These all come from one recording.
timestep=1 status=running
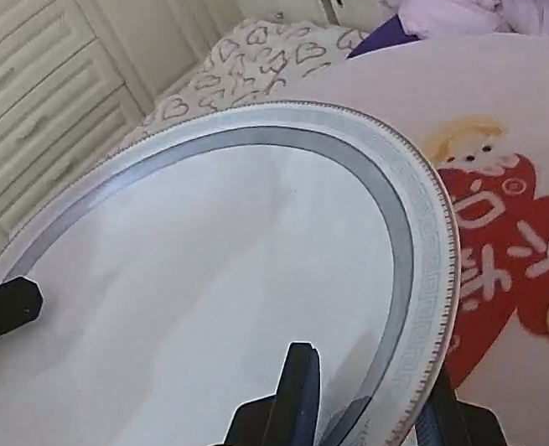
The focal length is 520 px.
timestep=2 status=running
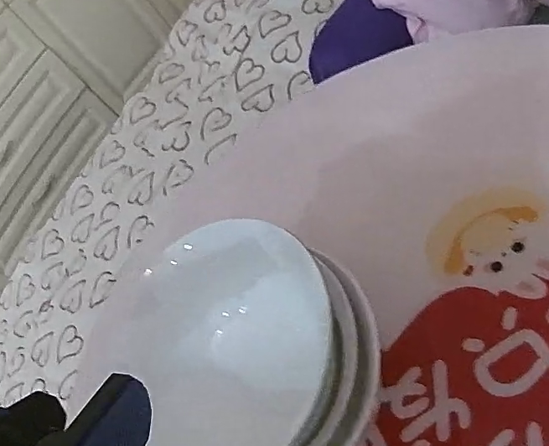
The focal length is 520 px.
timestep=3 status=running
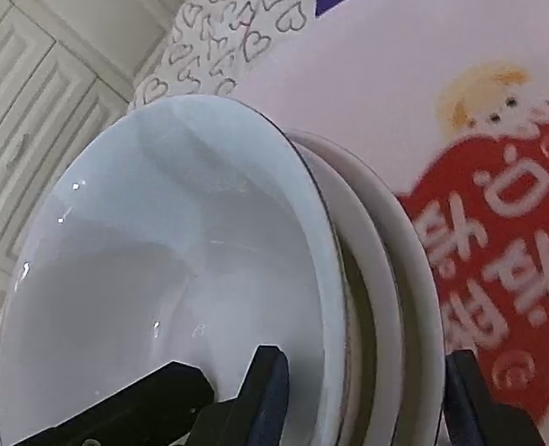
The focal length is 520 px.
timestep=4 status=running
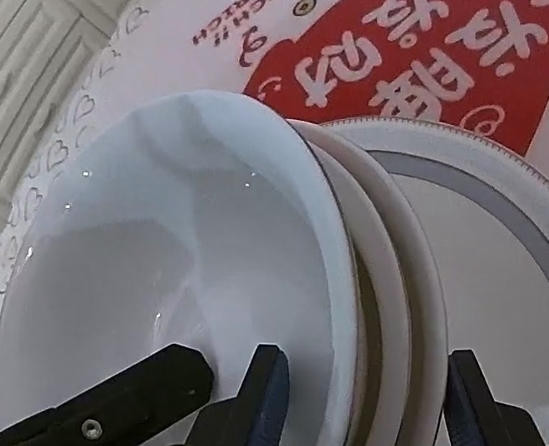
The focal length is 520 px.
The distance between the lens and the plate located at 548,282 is fourteen centimetres.
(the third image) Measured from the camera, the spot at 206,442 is eight centimetres away.
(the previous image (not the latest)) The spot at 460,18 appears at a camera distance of thirty-five centimetres.
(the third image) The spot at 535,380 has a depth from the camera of twenty-one centimetres.
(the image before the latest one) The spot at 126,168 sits fourteen centimetres from the camera.
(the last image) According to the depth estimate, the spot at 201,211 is fourteen centimetres from the camera.
